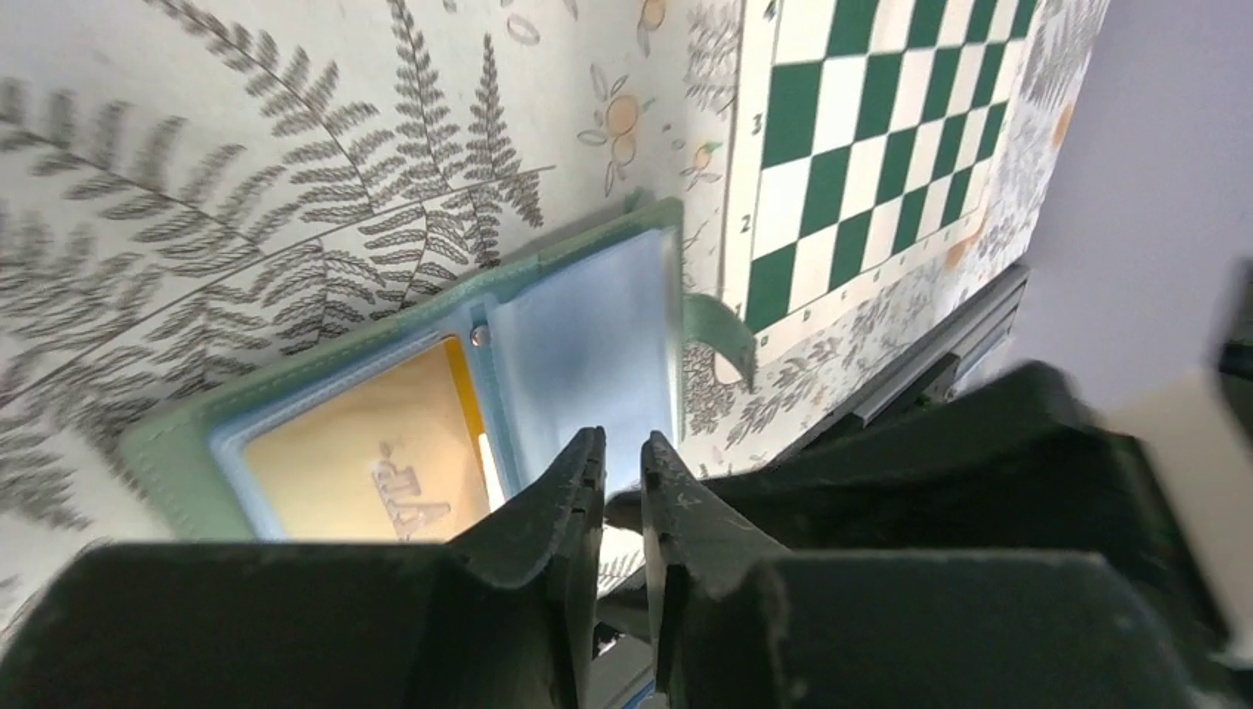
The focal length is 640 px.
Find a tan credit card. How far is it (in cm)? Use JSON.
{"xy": [367, 468], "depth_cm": 15.4}
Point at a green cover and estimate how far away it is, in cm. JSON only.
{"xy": [167, 454], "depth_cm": 12.8}
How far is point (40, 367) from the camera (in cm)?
10.9
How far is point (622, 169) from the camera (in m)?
0.192
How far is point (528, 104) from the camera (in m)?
0.160
